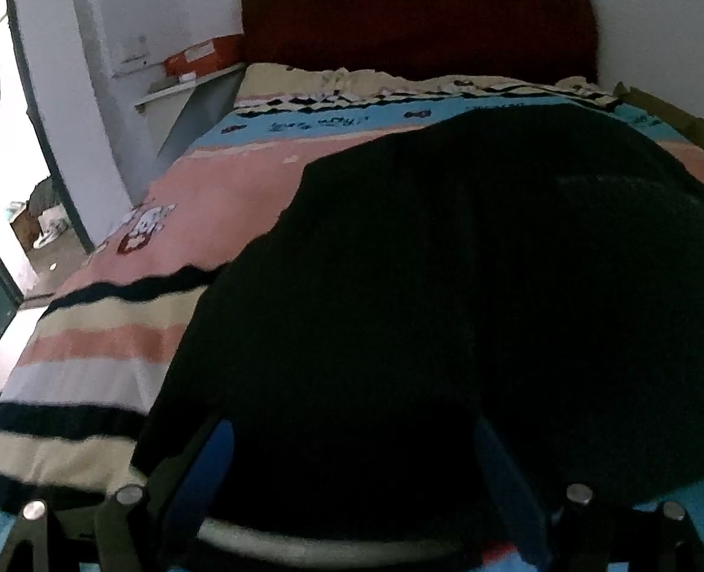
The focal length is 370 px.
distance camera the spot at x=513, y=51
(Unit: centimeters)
About 114.8 centimeters.
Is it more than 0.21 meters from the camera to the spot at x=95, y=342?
Yes.
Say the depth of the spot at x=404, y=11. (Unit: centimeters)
Looks like 109.7 centimeters.
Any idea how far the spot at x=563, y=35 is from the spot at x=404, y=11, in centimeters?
Around 67.2 centimeters.
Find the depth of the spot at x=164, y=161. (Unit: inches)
Looks like 45.6 inches.
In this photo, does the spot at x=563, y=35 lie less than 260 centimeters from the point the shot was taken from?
Yes.
